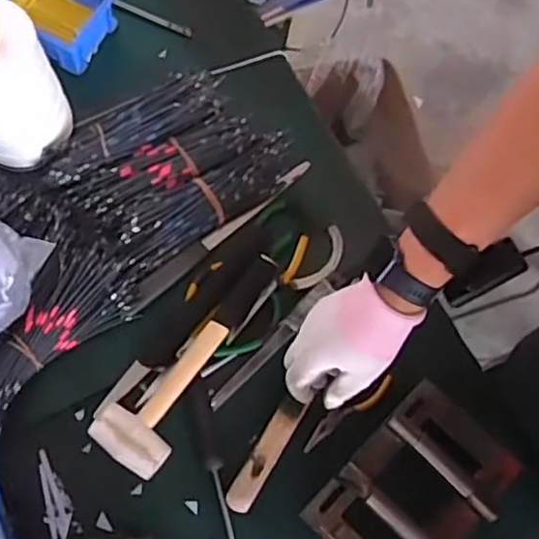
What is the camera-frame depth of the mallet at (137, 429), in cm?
66.1
